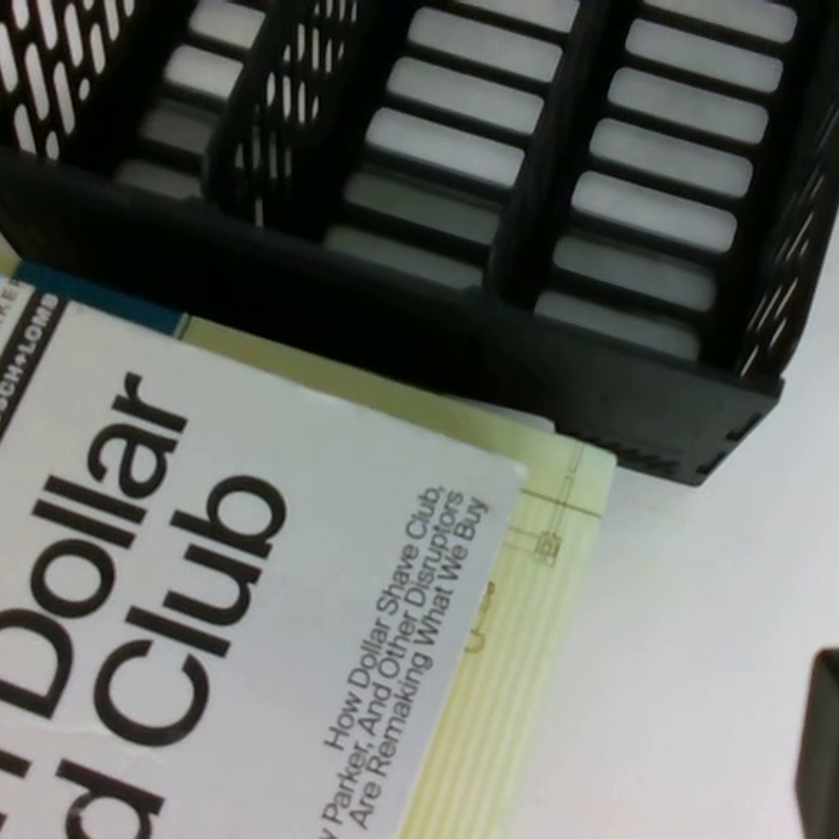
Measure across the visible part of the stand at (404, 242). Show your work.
Actual size ≈ 25.0 cm
Opposite edges: (9, 242), (827, 242)
Size in pixels = 827 − 9 = 818 px
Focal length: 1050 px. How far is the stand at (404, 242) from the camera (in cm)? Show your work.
Distance = focal length × actual size / size in pixels = 1050 × 25.0 / 818 = 32.1 cm
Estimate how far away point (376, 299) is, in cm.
29.0
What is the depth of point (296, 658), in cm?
21.3
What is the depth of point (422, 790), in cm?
22.7
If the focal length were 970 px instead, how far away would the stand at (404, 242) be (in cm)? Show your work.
Distance = focal length × actual size / size in pixels = 970 × 25.0 / 818 = 29.6 cm
